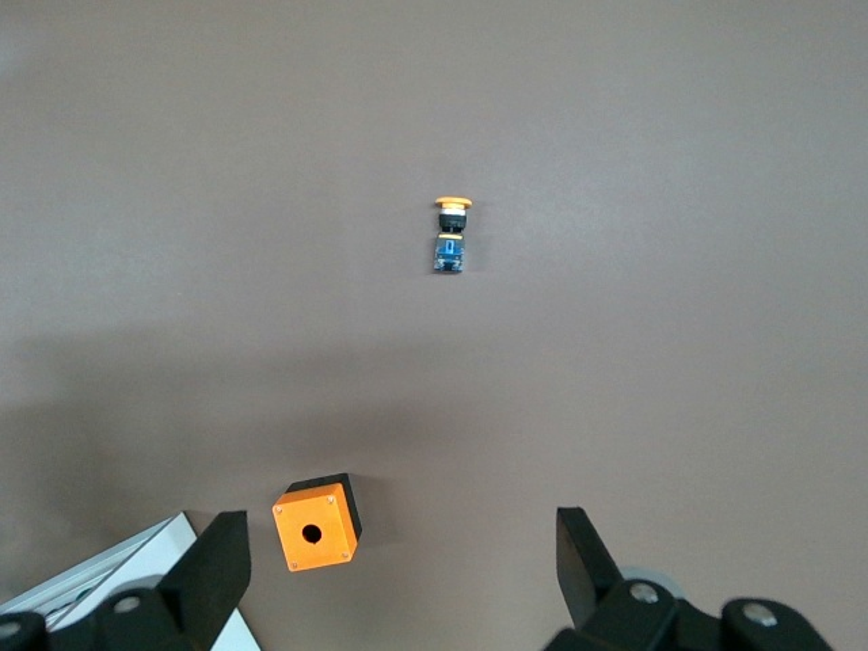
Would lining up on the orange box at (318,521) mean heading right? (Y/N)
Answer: N
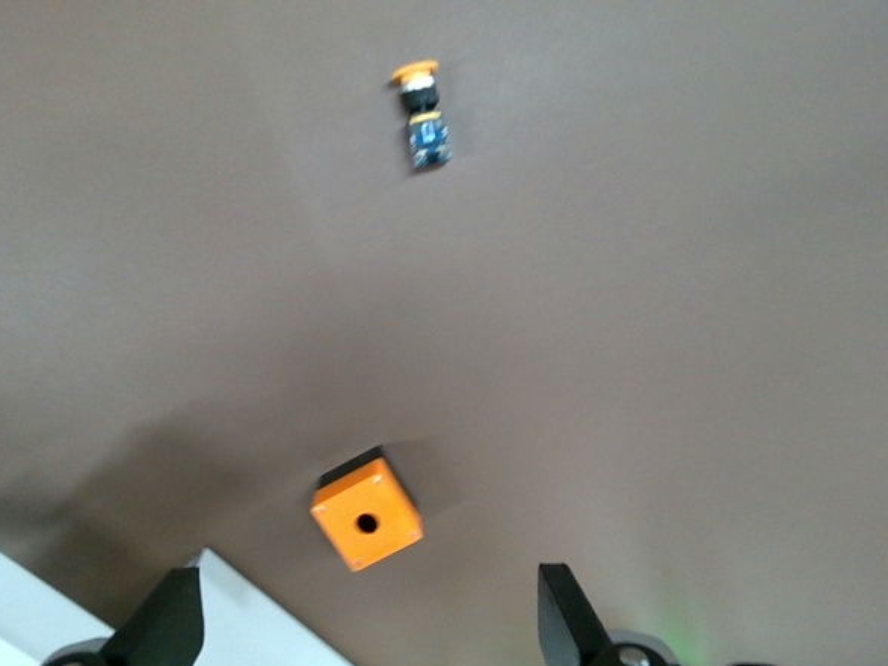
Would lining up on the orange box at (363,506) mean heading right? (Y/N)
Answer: N
